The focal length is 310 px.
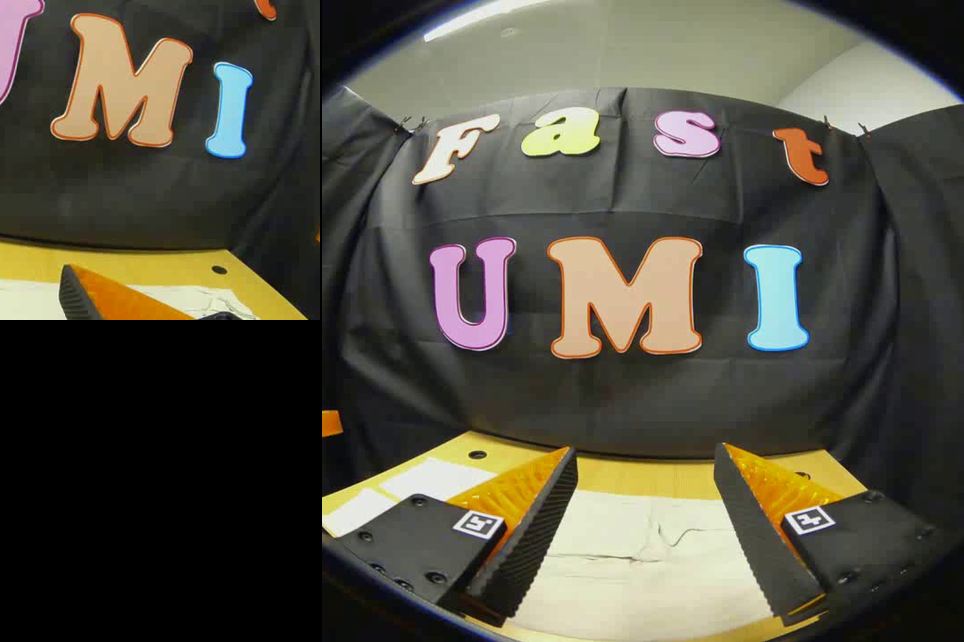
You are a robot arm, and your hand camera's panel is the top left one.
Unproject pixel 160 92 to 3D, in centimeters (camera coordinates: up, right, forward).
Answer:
(17.1, 0.9, 69.3)

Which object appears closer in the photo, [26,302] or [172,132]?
[26,302]

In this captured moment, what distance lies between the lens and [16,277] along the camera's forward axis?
53.3 cm

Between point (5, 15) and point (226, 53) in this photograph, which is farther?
point (226, 53)

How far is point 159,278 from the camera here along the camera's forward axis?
0.755m

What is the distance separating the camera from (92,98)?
2.001 ft

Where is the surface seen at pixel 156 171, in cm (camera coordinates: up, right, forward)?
(-3.1, -0.9, 77.2)

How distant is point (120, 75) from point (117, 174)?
26.0cm

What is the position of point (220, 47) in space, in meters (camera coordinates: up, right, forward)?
(0.312, 0.193, 0.758)

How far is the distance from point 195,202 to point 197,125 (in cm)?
23.8

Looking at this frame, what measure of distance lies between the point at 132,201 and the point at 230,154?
31.1 centimetres

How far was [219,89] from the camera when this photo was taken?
77.4cm

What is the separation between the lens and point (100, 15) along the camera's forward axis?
0.565 meters

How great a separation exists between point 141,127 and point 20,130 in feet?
0.902

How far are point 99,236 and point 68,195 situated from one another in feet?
0.580

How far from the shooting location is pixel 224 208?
937mm

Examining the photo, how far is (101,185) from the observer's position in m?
0.710

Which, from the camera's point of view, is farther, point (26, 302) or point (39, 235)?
point (39, 235)

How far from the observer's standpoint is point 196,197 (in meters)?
0.855

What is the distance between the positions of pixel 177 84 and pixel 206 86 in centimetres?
9.1

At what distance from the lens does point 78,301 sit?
13.2cm
